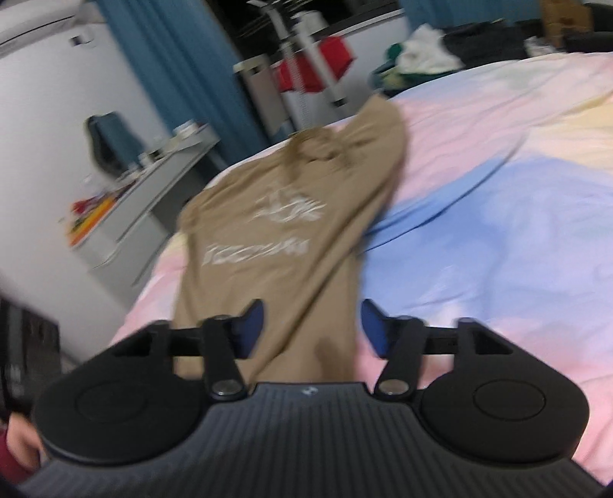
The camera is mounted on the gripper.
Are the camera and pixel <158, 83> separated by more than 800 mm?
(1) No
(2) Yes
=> 2
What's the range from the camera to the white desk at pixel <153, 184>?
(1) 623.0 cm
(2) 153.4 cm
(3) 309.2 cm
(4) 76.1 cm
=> 2
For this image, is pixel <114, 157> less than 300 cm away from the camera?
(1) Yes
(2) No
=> 1
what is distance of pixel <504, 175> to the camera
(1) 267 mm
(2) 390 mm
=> 1
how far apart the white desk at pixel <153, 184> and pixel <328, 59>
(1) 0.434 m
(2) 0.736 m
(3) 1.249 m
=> 3
